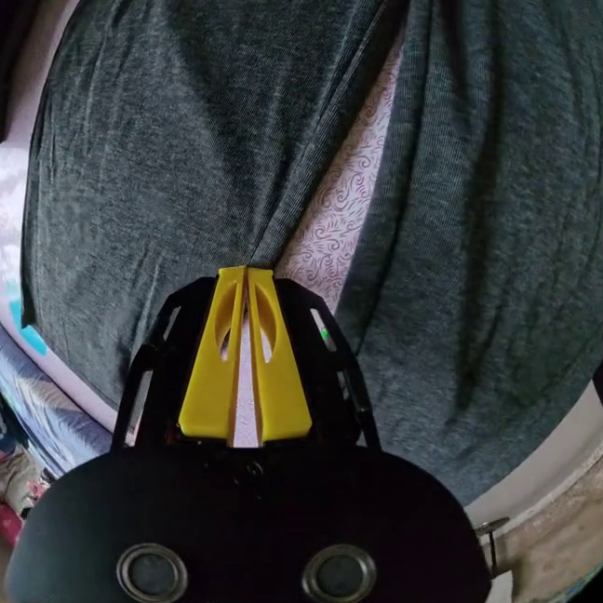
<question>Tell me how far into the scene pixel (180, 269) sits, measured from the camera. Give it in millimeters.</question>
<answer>About 169 mm.</answer>
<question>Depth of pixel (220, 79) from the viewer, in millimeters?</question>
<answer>About 112 mm.</answer>
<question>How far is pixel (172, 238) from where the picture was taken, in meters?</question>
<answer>About 0.160 m.</answer>
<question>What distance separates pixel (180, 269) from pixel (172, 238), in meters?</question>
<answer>About 0.022 m.</answer>
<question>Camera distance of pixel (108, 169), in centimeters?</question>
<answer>About 14.5 cm.</answer>
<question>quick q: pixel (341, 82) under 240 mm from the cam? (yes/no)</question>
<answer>Yes.</answer>
